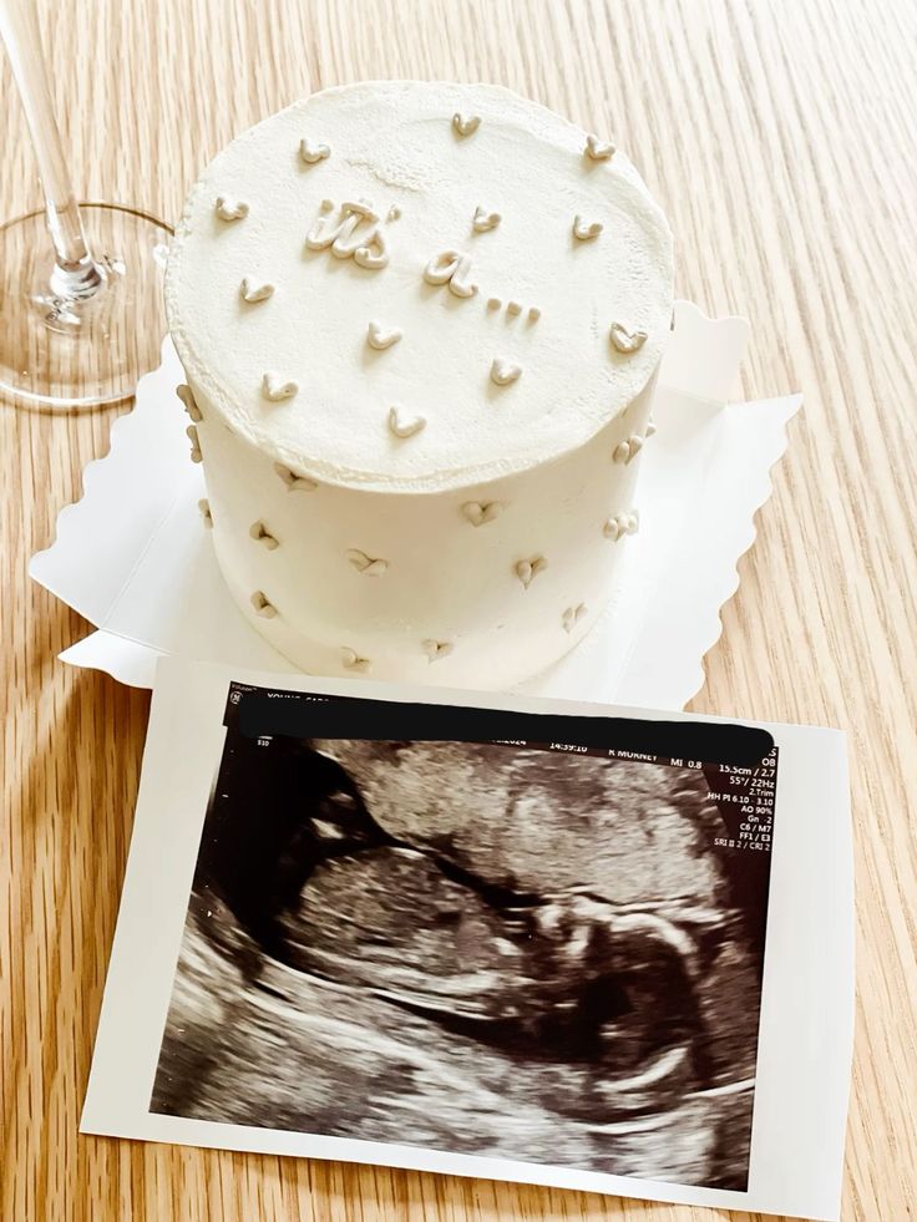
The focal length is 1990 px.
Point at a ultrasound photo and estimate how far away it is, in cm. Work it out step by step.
Pixel: (475, 956)
Opposite edges: (186, 921), (759, 985)
Apparent span = sqrt((759 - 186)^2 + (985 - 921)^2) = 577 px
Physical span: about 11.7 cm
Distance from the camera = focal length * physical span / apparent span = 1990 * 11.7 / 577 = 40.4 cm
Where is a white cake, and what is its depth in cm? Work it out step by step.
Pixel: (420, 376)
Opposite edges: (415, 82), (430, 680)
Apparent span = sqrt((430 - 415)^2 + (680 - 82)^2) = 598 px
Physical span: about 11.6 cm
Distance from the camera = focal length * physical span / apparent span = 1990 * 11.6 / 598 = 38.6 cm
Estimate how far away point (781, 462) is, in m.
0.466
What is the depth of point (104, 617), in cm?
43.2
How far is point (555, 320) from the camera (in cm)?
38.3
